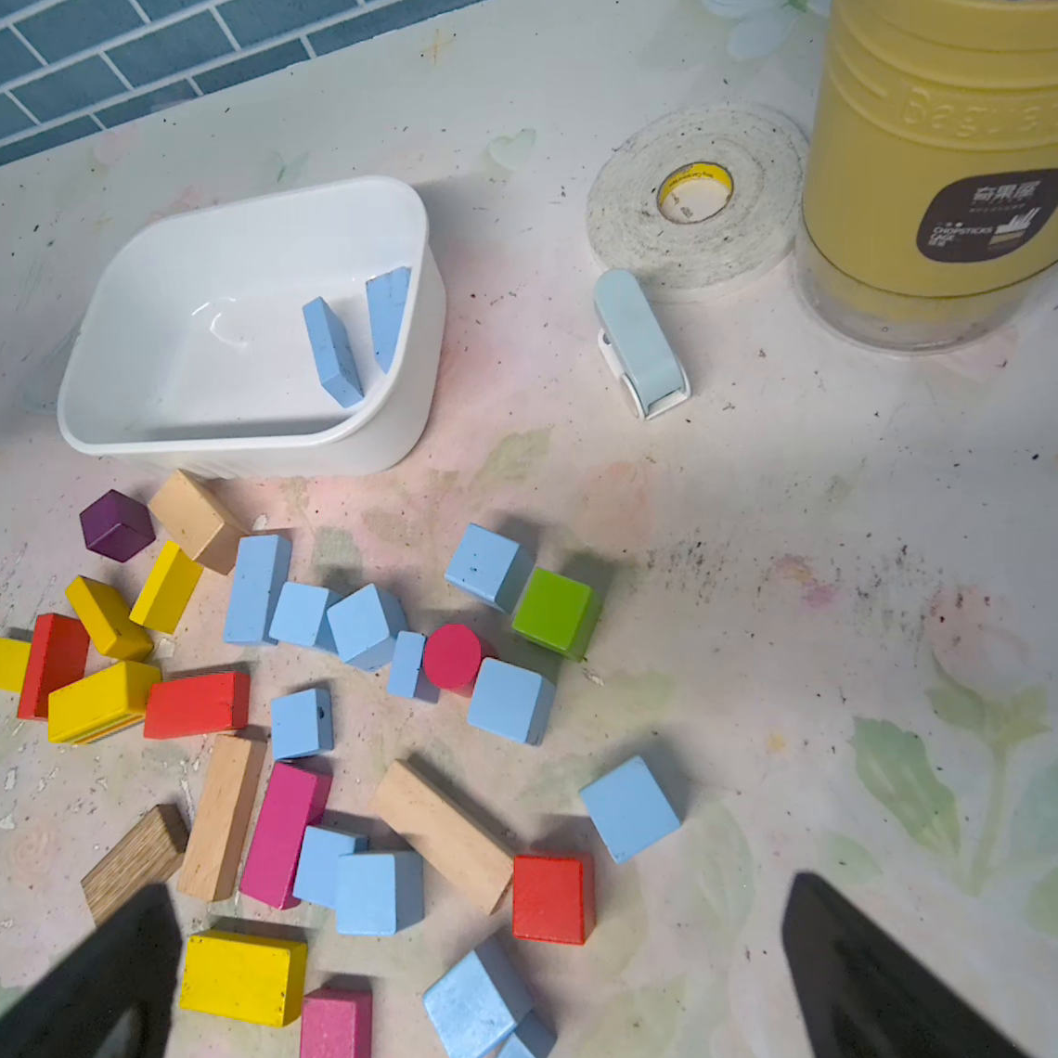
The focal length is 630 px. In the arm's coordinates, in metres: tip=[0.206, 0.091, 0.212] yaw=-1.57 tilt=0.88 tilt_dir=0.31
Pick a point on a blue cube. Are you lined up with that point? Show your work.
Blue cube: pixel (633, 814)
Spot straight below the gripper: (618, 844)
Gap right in the picture: about 0.006 m
Gap up in the picture: about 0.011 m
Picture right, in the arm's axes = (cos(yaw), sin(yaw)) = (cos(-1.57), sin(-1.57)) = (0.001, -1.000)
Picture up, in the arm's axes = (-sin(yaw), cos(yaw)) = (1.000, 0.001)
Move = gap right * picture right + gap up * picture up = 0.006 * (0.001, -1.000) + 0.011 * (1.000, 0.001) = (0.011, -0.006) m
Target = tip + move = (0.206, 0.091) + (0.011, -0.006) = (0.217, 0.085) m
Length of the move = sqrt(0.011^2 + (-0.006)^2) = 0.013 m
Lined up (within 0.02 m)? 0.013 < 0.02, so yes
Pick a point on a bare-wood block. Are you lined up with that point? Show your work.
Bare-wood block: pixel (144, 860)
Spot straight below the gripper: (618, 844)
Gap right in the picture: about -0.255 m
Gap up in the picture: about -0.016 m
Picture right, in the arm's axes = (cos(yaw), sin(yaw)) = (cos(-1.57), sin(-1.57)) = (0.001, -1.000)
Picture up, in the arm's axes = (-sin(yaw), cos(yaw)) = (1.000, 0.001)
Move = gap right * picture right + gap up * picture up = -0.255 * (0.001, -1.000) + (-0.016) * (1.000, 0.001) = (-0.016, 0.255) m
Target = tip + move = (0.206, 0.091) + (-0.016, 0.255) = (0.190, 0.346) m
Length of the move = sqrt((-0.016)^2 + 0.255^2) = 0.256 m
Lined up (within 0.02 m)? 0.256 >= 0.02, so no
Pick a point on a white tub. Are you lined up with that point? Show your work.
White tub: pixel (193, 384)
Spot straight below the gripper: (618, 844)
Gap right in the picture: about -0.291 m
Gap up in the picture: about 0.280 m
Picture right, in the arm's axes = (cos(yaw), sin(yaw)) = (cos(-1.57), sin(-1.57)) = (0.001, -1.000)
Picture up, in the arm's axes = (-sin(yaw), cos(yaw)) = (1.000, 0.001)
Move = gap right * picture right + gap up * picture up = -0.291 * (0.001, -1.000) + 0.280 * (1.000, 0.001) = (0.280, 0.291) m
Target = tip + move = (0.206, 0.091) + (0.280, 0.291) = (0.486, 0.382) m
Length of the move = sqrt(0.280^2 + 0.291^2) = 0.404 m
Lined up (within 0.02 m)? 0.404 >= 0.02, so no
